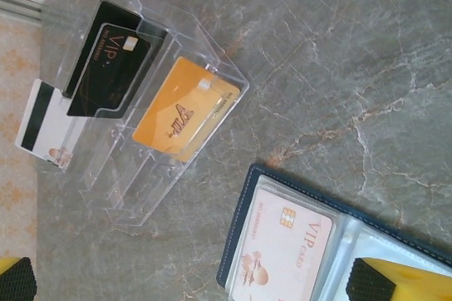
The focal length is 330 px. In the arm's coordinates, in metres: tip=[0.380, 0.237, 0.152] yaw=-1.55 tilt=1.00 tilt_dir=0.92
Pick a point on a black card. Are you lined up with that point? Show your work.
Black card: pixel (104, 94)
Going straight down, the gripper lands at: (370, 230)
Gap right in the picture ≈ -0.171 m
Gap up in the picture ≈ 0.097 m
Picture right, in the arm's axes = (cos(yaw), sin(yaw)) = (cos(-1.55), sin(-1.55)) = (0.021, -1.000)
Picture up, in the arm's axes = (-sin(yaw), cos(yaw)) = (1.000, 0.021)
Move = gap right * picture right + gap up * picture up = -0.171 * (0.021, -1.000) + 0.097 * (1.000, 0.021) = (0.093, 0.173) m
Target = tip + move = (0.380, 0.237) + (0.093, 0.173) = (0.473, 0.410) m
Distance to move = sqrt(0.093^2 + 0.173^2) = 0.196 m
Lined up (within 0.02 m)? 0.196 >= 0.02, so no
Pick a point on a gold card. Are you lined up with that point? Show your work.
Gold card: pixel (194, 99)
Going straight down, the gripper lands at: (370, 230)
Gap right in the picture ≈ -0.116 m
Gap up in the picture ≈ 0.089 m
Picture right, in the arm's axes = (cos(yaw), sin(yaw)) = (cos(-1.55), sin(-1.55)) = (0.021, -1.000)
Picture up, in the arm's axes = (-sin(yaw), cos(yaw)) = (1.000, 0.021)
Move = gap right * picture right + gap up * picture up = -0.116 * (0.021, -1.000) + 0.089 * (1.000, 0.021) = (0.087, 0.118) m
Target = tip + move = (0.380, 0.237) + (0.087, 0.118) = (0.467, 0.355) m
Distance to move = sqrt(0.087^2 + 0.118^2) = 0.147 m
Lined up (within 0.02 m)? 0.147 >= 0.02, so no
